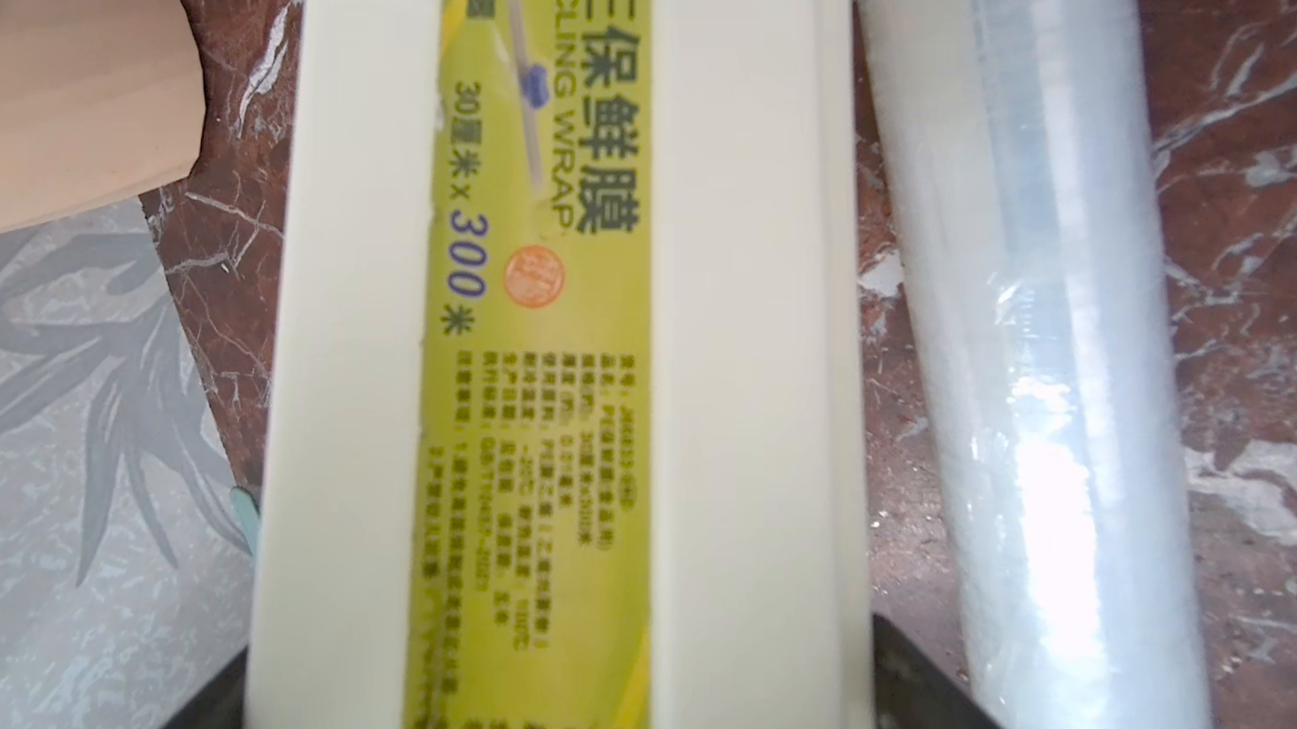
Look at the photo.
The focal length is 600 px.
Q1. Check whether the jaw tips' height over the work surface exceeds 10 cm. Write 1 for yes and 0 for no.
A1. 1.

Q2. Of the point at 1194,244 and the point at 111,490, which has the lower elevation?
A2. It's the point at 1194,244.

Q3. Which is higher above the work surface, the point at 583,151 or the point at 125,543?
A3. It's the point at 583,151.

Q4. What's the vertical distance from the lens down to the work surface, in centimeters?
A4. The camera is at 24.5 cm.

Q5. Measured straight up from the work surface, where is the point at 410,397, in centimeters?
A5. Its height is 19.8 cm.

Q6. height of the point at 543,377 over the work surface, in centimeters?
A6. It's 19.0 cm up.

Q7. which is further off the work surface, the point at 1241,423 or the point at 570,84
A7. It's the point at 570,84.

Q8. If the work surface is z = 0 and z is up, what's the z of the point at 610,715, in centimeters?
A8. Its height is 19.9 cm.

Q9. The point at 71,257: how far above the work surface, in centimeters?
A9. Its height is 3.5 cm.

